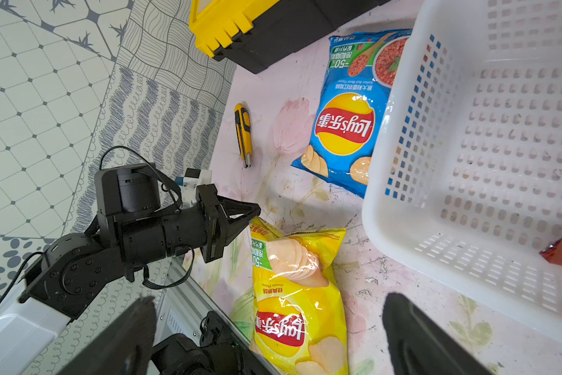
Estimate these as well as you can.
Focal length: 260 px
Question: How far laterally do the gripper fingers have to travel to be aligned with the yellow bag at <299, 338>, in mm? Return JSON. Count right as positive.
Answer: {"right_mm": 41}

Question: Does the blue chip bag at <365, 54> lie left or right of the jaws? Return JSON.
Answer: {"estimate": "right"}

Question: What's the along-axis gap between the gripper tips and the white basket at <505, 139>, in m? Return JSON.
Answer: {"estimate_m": 0.196}

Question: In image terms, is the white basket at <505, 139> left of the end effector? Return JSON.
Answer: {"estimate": false}

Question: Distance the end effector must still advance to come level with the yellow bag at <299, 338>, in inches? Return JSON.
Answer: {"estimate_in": 5.6}

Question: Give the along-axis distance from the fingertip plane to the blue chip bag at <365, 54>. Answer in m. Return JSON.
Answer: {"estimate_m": 0.297}

